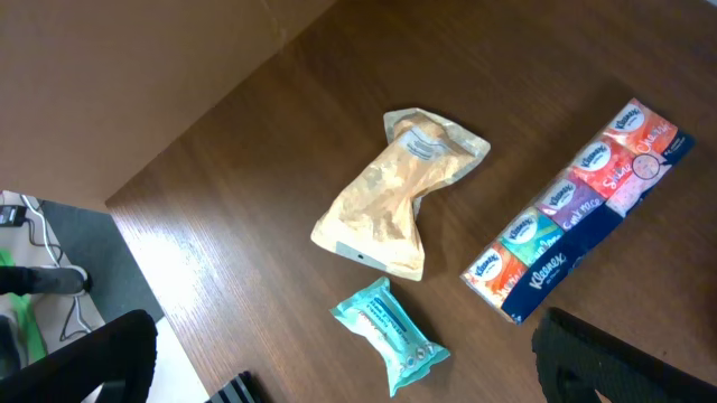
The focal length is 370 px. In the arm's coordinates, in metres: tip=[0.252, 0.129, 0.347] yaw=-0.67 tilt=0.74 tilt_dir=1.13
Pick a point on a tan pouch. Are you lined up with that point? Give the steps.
Tan pouch: pixel (364, 230)
Where the gripper would land if lowered straight down: (418, 307)
Error right in the image ≈ -0.059 m
Error up in the image ≈ 0.091 m
Image right, in the arm's axes = (cos(yaw), sin(yaw)) = (cos(-0.67), sin(-0.67)) = (0.784, -0.621)
Image up, in the arm's axes = (-sin(yaw), cos(yaw)) = (0.621, 0.784)
Move = error right · image right + error up · image up = -0.059 · (0.784, -0.621) + 0.091 · (0.621, 0.784) = (0.010, 0.108) m
Goal = tip + move = (0.252, 0.129) + (0.010, 0.108) = (0.262, 0.237) m
Length of the move = √(0.010² + 0.108²) = 0.108 m
Lined up (within 0.02 m)? 0.108 ≥ 0.02, so no
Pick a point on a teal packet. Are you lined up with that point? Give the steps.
Teal packet: pixel (372, 314)
Where the gripper would land if lowered straight down: (418, 307)
Error right in the image ≈ -0.048 m
Error up in the image ≈ -0.006 m
Image right, in the arm's axes = (cos(yaw), sin(yaw)) = (cos(-0.67), sin(-0.67)) = (0.784, -0.621)
Image up, in the arm's axes = (-sin(yaw), cos(yaw)) = (0.621, 0.784)
Move = error right · image right + error up · image up = -0.048 · (0.784, -0.621) + (-0.006) · (0.621, 0.784) = (-0.041, 0.025) m
Goal = tip + move = (0.252, 0.129) + (-0.041, 0.025) = (0.211, 0.154) m
Length of the move = √((-0.041)² + 0.025²) = 0.048 m
Lined up (within 0.02 m)? 0.048 ≥ 0.02, so no
